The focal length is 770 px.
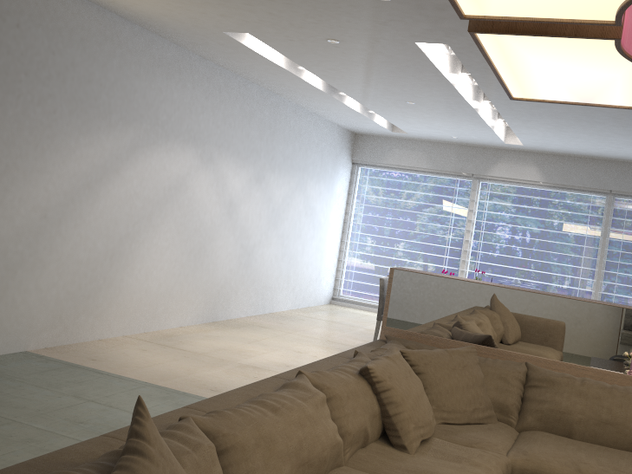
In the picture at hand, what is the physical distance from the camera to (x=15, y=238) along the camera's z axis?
507cm

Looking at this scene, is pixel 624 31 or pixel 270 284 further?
pixel 270 284

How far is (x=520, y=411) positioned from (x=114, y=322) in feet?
12.1

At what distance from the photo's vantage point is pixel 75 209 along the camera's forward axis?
560 centimetres

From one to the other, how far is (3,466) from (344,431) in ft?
4.98

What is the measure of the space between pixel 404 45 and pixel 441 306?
210 cm

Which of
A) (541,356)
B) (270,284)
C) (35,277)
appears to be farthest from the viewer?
(270,284)

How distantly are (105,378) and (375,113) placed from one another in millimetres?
4926

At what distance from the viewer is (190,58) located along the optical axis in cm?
671

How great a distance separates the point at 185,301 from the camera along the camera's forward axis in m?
7.30

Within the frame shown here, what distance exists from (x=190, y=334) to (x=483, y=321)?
3601 mm

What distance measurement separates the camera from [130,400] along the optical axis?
4501mm

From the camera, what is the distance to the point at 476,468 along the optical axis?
288 centimetres

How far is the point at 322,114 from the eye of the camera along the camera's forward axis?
9580 mm

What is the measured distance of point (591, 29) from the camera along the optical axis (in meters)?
2.35

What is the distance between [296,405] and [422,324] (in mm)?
1875

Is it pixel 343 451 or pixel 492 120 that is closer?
pixel 343 451

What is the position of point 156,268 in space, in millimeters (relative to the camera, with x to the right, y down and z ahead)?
(-1401, 273, 6729)

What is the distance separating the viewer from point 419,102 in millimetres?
7623

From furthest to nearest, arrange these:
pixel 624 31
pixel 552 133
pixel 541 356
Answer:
pixel 552 133, pixel 541 356, pixel 624 31

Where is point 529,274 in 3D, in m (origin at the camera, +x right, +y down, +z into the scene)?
(2.86, 0.50, 10.36)

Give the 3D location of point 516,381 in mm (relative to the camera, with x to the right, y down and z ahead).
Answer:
(954, 688, 3690)

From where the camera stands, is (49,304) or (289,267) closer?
(49,304)
